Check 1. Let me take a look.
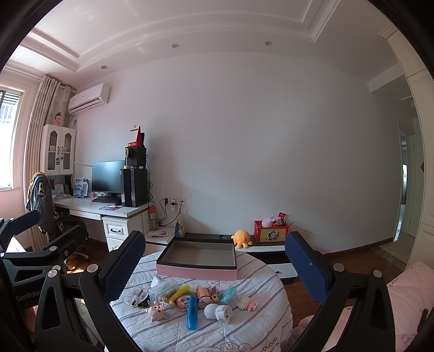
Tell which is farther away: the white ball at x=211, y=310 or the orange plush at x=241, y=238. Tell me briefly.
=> It would be the orange plush.
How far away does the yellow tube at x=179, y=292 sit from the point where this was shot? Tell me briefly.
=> That's 0.39 m.
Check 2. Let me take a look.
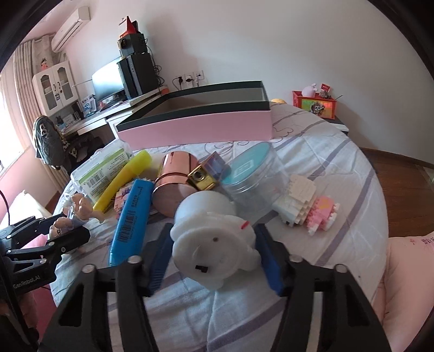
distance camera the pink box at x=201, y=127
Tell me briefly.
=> Roughly 0.24 m.
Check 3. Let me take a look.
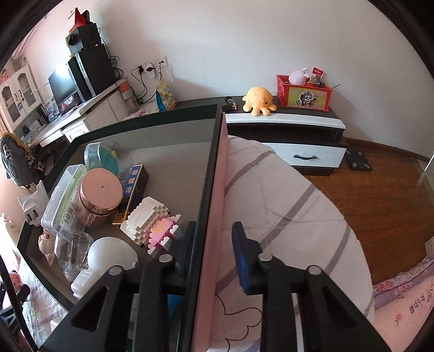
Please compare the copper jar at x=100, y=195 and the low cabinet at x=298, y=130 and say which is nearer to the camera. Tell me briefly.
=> The copper jar.
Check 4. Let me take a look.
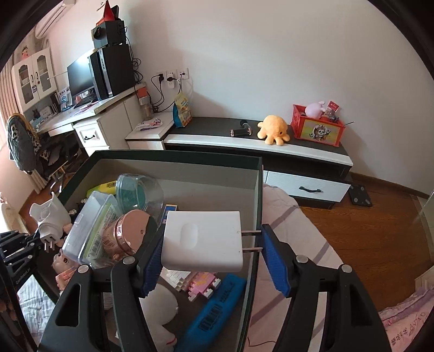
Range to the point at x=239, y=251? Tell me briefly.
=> It's roughly 0.09 m from the lens.
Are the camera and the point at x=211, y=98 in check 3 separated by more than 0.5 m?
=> yes
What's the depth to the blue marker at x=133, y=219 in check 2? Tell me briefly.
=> I'd say 0.12 m.
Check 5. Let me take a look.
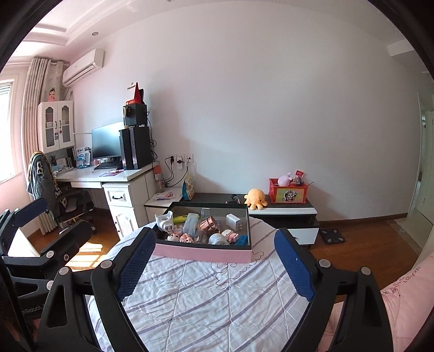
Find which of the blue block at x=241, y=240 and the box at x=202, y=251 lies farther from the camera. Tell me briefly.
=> The blue block is the more distant one.
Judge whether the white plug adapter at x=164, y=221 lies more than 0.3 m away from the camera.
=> yes
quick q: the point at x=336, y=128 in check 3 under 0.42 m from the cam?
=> no
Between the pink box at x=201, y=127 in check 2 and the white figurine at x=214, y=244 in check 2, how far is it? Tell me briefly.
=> Looks like 0.20 m.
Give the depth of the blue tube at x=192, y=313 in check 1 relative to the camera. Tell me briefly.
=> 0.32 m from the camera.
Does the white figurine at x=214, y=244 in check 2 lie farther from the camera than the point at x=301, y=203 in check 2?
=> no
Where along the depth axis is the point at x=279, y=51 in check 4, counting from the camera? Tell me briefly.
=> It's roughly 0.72 m from the lens.
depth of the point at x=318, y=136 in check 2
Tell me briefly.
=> I'd estimate 0.21 m.
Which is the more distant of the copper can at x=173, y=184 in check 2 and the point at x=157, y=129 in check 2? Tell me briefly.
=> That would be the point at x=157, y=129 in check 2.
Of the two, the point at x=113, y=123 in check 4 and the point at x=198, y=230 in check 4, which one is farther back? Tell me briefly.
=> Looks like the point at x=113, y=123 in check 4.
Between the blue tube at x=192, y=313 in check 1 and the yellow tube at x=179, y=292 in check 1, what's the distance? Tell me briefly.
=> roughly 0.09 m
